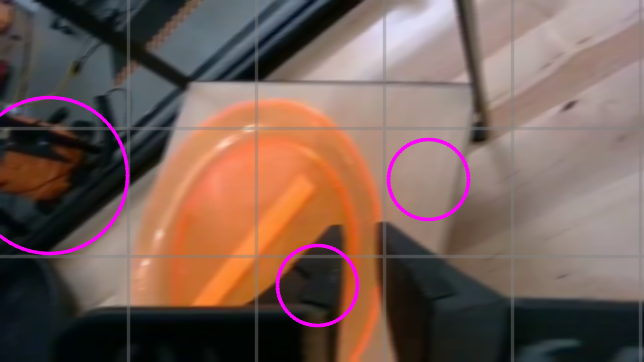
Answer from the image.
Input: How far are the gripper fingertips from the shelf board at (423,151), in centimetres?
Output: 5.2
